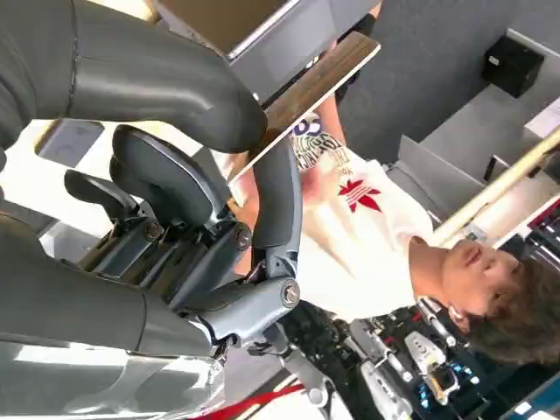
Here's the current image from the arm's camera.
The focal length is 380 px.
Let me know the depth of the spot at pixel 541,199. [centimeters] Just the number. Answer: 258.4
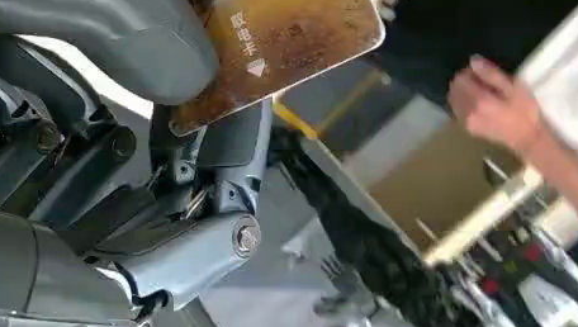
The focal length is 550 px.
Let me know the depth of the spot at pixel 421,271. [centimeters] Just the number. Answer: 203.1
